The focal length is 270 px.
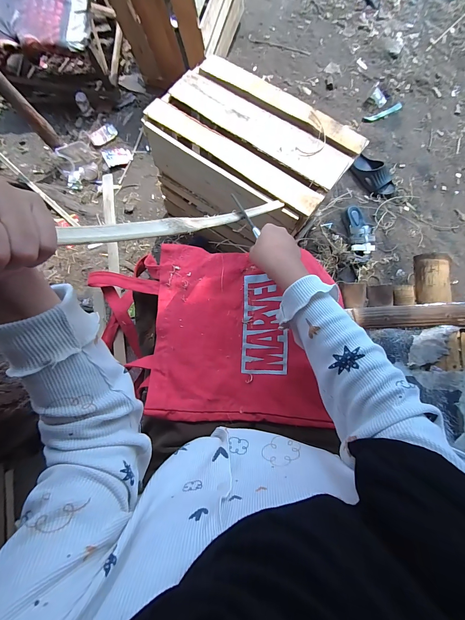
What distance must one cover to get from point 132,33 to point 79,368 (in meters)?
1.407

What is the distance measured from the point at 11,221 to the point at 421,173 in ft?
4.970

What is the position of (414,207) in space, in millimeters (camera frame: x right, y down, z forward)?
(783, -440, 1169)

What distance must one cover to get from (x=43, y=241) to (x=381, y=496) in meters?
0.325

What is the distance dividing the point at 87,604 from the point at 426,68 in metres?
2.006

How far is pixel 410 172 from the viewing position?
3.901ft

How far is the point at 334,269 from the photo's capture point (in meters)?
1.052

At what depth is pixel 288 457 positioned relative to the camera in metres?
0.360

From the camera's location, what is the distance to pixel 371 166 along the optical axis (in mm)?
1151

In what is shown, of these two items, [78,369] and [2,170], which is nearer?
[78,369]

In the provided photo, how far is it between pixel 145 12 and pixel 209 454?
145.9 cm

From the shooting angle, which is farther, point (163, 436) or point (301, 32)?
point (301, 32)

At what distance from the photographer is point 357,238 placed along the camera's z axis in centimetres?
107.2

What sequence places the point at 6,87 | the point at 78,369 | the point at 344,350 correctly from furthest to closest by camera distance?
the point at 6,87 > the point at 344,350 > the point at 78,369

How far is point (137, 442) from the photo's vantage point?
30.3 cm

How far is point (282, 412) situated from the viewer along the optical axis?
432 mm

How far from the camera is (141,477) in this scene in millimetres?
315

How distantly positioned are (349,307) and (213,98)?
64.9cm

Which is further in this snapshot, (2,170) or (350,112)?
(350,112)

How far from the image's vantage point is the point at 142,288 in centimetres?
48.4

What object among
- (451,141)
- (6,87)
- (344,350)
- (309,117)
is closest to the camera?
(344,350)

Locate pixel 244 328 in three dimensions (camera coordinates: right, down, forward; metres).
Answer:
(0.021, 0.033, 0.485)

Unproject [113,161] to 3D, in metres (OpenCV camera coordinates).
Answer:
(-0.495, -0.618, 1.129)
